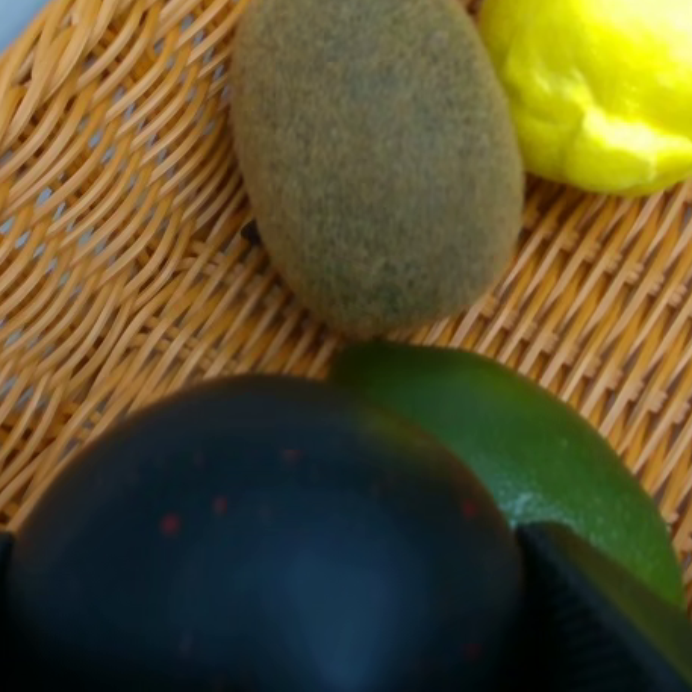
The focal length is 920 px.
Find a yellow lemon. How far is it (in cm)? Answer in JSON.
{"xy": [606, 71], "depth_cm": 17.2}
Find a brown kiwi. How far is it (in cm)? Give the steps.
Location: (377, 138)
Opposite edges: (244, 178), (507, 101)
Size in pixels = sqrt((507 - 244)^2 + (178 - 101)^2) = 274 px
True size ≈ 5.2 cm
Depth = focal length * true size / size in pixels = 920 * 5.2 / 274 = 17.5 cm
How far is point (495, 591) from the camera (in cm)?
8.9
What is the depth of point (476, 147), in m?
0.17
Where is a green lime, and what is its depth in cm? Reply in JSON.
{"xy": [530, 450], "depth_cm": 14.2}
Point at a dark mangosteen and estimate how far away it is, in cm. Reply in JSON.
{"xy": [265, 533], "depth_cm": 8.2}
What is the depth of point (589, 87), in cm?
17.5
